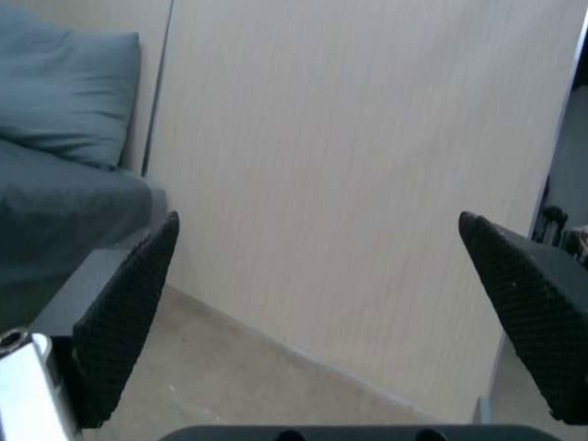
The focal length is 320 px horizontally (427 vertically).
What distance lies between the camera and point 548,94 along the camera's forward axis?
84.5cm

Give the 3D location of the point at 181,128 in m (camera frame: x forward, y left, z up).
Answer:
(1.194, 0.422, 0.259)

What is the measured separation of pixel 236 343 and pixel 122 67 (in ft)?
2.816

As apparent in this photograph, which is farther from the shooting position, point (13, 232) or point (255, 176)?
point (255, 176)

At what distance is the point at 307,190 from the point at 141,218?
570 mm

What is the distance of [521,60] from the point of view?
85.8 centimetres

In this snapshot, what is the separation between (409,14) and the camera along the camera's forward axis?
93.5cm

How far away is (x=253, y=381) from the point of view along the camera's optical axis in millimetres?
901

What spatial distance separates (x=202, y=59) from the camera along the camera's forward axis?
114.9 cm

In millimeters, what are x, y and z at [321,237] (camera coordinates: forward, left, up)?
(1066, -92, -44)

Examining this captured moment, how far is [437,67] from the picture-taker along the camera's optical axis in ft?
3.031

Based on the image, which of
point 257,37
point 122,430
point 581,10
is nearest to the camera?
point 122,430

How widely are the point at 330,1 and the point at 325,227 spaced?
0.539 m

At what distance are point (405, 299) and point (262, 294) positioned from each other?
482 mm

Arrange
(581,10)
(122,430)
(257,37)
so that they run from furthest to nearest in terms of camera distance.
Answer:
(257,37) > (581,10) > (122,430)

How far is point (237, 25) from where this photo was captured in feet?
3.604

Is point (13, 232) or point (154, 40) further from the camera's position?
point (154, 40)

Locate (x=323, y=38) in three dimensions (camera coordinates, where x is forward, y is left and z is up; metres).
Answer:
(1.015, -0.095, 0.436)

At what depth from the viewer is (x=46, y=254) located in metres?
0.764

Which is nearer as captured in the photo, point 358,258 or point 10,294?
point 10,294

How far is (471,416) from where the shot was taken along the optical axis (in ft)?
3.189

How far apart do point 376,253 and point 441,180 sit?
9.96 inches

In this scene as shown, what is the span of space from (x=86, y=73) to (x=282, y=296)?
0.903 meters
